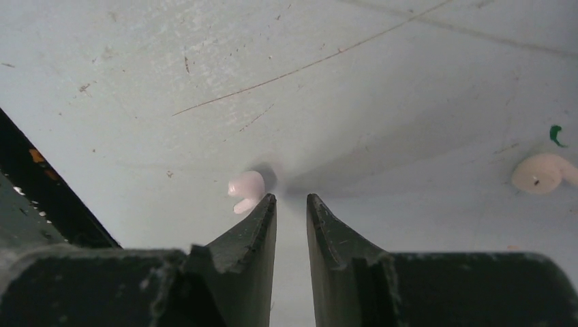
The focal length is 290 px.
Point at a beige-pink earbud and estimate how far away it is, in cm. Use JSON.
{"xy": [540, 172], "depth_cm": 12.0}
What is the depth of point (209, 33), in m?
0.12
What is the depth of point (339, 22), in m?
0.11
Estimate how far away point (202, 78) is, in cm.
13.2
